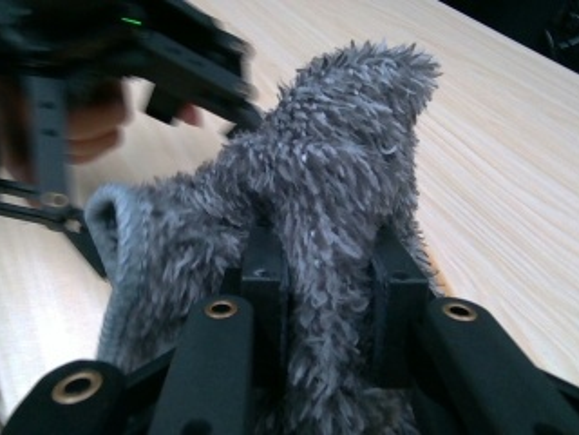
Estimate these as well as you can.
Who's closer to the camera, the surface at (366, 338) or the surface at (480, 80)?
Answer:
the surface at (366, 338)
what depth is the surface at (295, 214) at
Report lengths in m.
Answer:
0.084 m
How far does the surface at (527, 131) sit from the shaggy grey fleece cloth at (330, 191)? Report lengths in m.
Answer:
0.370 m
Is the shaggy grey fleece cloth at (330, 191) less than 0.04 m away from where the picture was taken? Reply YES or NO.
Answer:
NO
